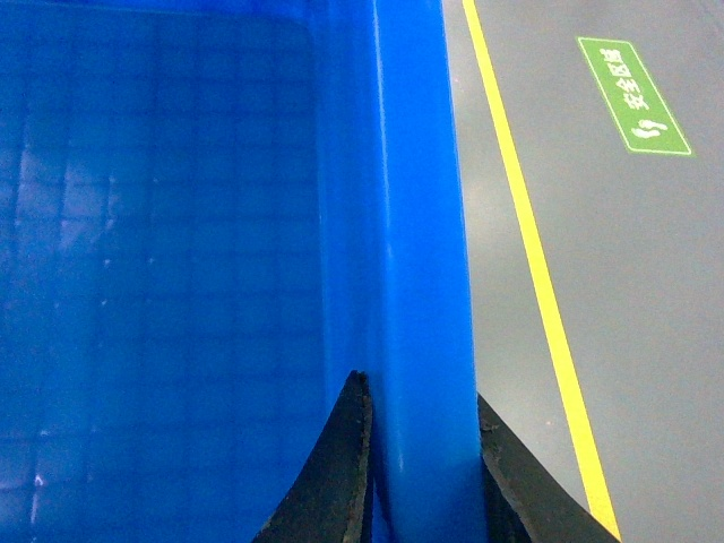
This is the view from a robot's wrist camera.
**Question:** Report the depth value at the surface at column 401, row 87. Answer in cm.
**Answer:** Approximately 8.4cm.

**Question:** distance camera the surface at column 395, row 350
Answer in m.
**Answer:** Approximately 0.076m.

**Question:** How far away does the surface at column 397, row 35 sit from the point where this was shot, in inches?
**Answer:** Approximately 3.5in.

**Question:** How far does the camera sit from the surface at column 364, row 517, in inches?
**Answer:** Approximately 2.5in.

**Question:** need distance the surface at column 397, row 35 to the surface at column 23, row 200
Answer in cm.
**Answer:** Approximately 22.8cm.

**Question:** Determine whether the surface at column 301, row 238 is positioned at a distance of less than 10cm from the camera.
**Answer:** No.

